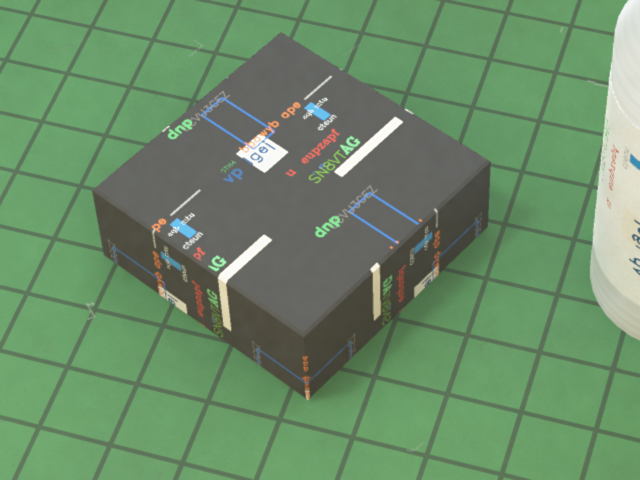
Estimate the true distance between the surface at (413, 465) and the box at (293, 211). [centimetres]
approximately 7.4 cm

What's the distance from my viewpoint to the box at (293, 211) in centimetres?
approximately 57.0 cm

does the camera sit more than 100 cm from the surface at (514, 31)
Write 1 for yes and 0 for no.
0

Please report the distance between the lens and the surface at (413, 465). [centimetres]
approximately 55.4 cm

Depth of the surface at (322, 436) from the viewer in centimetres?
approximately 56.1 cm

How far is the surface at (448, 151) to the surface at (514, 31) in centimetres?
approximately 8.2 cm

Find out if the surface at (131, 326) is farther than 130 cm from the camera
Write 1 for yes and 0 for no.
0

